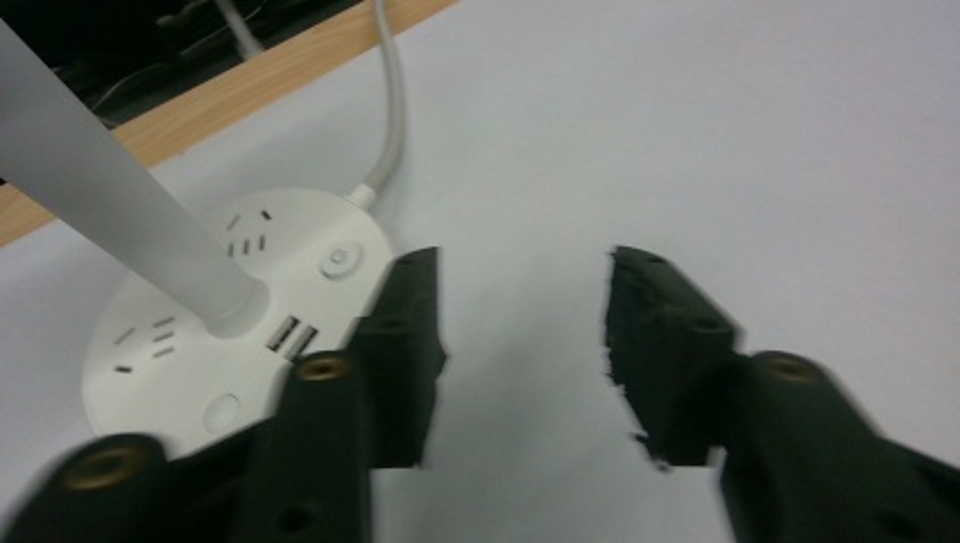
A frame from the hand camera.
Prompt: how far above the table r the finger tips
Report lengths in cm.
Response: 6.6

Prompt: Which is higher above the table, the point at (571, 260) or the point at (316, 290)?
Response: point at (316, 290)

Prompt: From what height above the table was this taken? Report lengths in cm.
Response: 16.4

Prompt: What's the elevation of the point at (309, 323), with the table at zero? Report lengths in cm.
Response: 2.8

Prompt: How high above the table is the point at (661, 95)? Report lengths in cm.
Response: 0.0

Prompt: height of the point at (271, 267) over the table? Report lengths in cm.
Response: 2.9

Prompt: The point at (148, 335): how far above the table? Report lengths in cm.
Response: 2.8

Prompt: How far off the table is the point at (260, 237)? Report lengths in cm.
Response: 2.8

